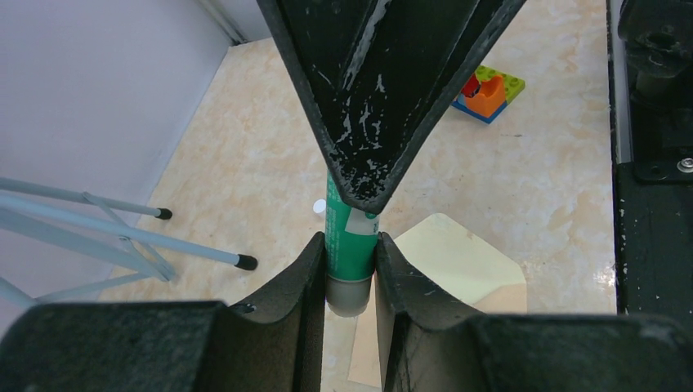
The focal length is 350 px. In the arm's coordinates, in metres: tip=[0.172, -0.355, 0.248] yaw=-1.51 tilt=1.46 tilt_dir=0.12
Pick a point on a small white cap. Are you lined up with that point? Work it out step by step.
Small white cap: at (347, 296)
Where the gripper would land if lowered straight down: (463, 340)
Gap right in the picture ≈ 0.002 m
Gap up in the picture ≈ -0.026 m (as if seen from straight overhead; perspective puts the point's pixel above the landing spot)
Picture right, in the arm's axes = (cos(yaw), sin(yaw)) = (cos(-1.51), sin(-1.51)) = (0.061, -0.998)
Picture up, in the arm's axes = (-sin(yaw), cos(yaw)) = (0.998, 0.061)
Move = gap right × picture right + gap up × picture up = 0.002 × (0.061, -0.998) + (-0.026) × (0.998, 0.061) = (-0.026, -0.004) m
Target = tip + move = (0.172, -0.355) + (-0.026, -0.004) = (0.146, -0.359) m
Distance to move = √((-0.026)² + (-0.004)²) = 0.026 m
Lined up (within 0.02 m)? 0.026 ≥ 0.02, so no
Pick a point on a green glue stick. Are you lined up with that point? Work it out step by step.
Green glue stick: at (350, 224)
Where the gripper would land if lowered straight down: (463, 340)
Gap right in the picture ≈ 0.013 m (as if seen from straight overhead; perspective puts the point's pixel left of the landing spot)
Gap up in the picture ≈ -0.009 m (as if seen from straight overhead; perspective puts the point's pixel above the landing spot)
Picture right, in the arm's axes = (cos(yaw), sin(yaw)) = (cos(-1.51), sin(-1.51)) = (0.061, -0.998)
Picture up, in the arm's axes = (-sin(yaw), cos(yaw)) = (0.998, 0.061)
Move = gap right × picture right + gap up × picture up = 0.013 × (0.061, -0.998) + (-0.009) × (0.998, 0.061) = (-0.008, -0.014) m
Target = tip + move = (0.172, -0.355) + (-0.008, -0.014) = (0.164, -0.369) m
Distance to move = √((-0.008)² + (-0.014)²) = 0.016 m
Lined up (within 0.02 m)? 0.016 < 0.02, so yes
